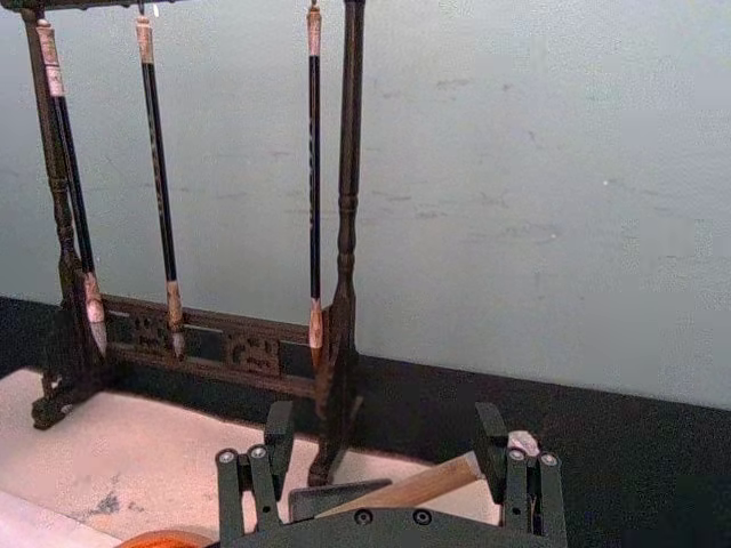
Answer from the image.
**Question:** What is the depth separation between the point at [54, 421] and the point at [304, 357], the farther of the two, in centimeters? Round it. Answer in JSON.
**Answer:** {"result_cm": 12}

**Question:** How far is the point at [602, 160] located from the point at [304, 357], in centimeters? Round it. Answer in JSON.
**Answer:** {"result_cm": 36}

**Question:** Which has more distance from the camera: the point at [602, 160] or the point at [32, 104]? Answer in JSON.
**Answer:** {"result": "point at [32, 104]"}

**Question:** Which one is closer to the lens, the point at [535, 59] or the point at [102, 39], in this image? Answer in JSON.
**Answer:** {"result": "point at [535, 59]"}

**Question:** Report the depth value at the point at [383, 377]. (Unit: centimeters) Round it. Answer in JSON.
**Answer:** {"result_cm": 47}

